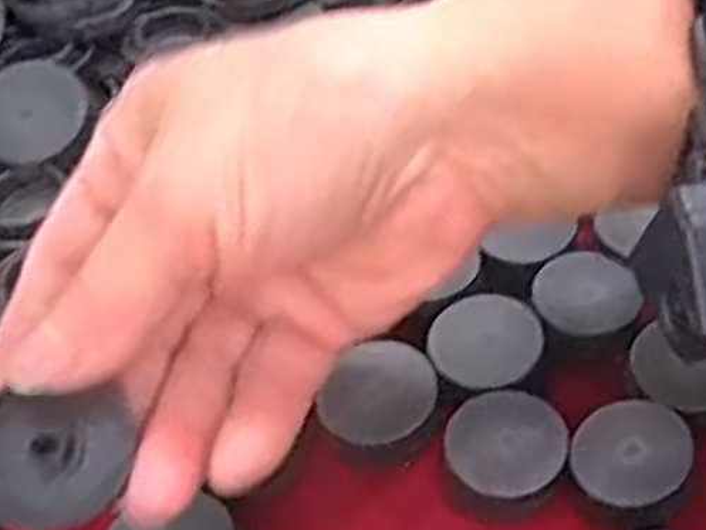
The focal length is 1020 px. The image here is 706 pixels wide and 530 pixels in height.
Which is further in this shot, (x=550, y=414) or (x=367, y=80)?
(x=550, y=414)

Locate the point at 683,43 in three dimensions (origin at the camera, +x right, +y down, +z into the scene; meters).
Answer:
(0.068, -0.046, 0.207)

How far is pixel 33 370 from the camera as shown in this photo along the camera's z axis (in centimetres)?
23.1

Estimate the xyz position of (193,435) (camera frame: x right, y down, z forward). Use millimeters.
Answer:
(-34, 38, 238)

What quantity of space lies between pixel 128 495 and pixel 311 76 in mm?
95

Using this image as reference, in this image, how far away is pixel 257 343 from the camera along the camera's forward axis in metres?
0.248

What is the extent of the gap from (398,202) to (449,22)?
38 mm

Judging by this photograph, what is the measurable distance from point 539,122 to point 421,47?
0.093ft

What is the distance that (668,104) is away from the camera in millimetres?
212

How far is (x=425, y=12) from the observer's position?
0.705 ft

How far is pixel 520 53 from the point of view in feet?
0.688

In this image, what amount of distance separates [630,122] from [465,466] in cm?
10.0

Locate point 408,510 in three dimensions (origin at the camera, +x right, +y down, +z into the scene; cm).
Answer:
(1.5, 6.6, 27.7)

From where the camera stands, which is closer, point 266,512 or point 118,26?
point 266,512

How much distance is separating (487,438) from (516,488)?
0.016 meters

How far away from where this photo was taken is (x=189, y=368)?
0.245m

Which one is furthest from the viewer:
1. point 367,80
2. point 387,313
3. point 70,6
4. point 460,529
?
point 70,6

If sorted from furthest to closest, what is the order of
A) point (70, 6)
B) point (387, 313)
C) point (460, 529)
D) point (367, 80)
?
point (70, 6)
point (460, 529)
point (387, 313)
point (367, 80)

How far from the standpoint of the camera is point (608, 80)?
211 millimetres

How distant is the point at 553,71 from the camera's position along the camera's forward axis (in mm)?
210

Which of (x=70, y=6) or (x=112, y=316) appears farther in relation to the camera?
(x=70, y=6)

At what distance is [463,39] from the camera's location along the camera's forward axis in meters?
0.211
